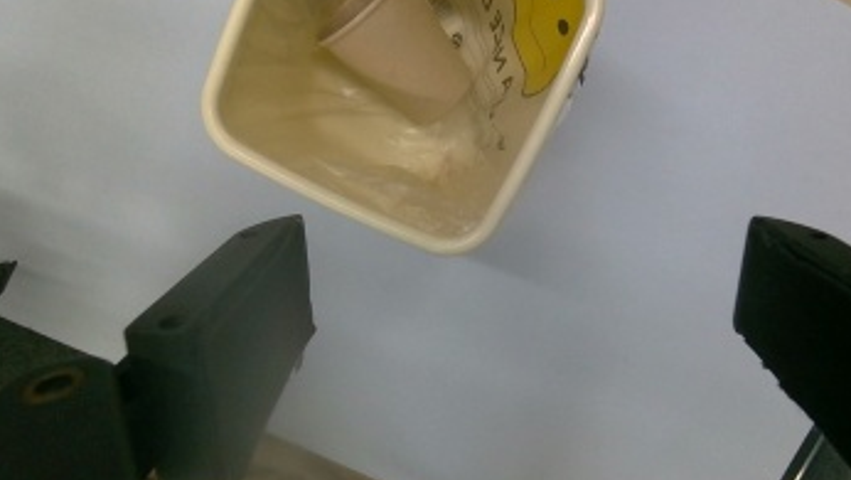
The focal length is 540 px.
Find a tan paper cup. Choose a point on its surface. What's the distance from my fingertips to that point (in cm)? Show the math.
Where the fingertips would meet: pixel (515, 250), depth ≈ 11.2 cm
Tan paper cup: pixel (384, 35), depth ≈ 31.3 cm
Forward = object depth - fingertip depth = 31.3 - 11.2 = 20.1 cm
Right of the fingertips ≈ -6.0 cm
Down from the fingertips ≈ -11.1 cm
Total distance = √(forward² + right² + down²) = √(20.1² + (-6.0)² + (-11.1)²) = 23.7 cm
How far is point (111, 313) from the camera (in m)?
0.419
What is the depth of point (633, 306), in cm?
41.9
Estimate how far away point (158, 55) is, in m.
0.386
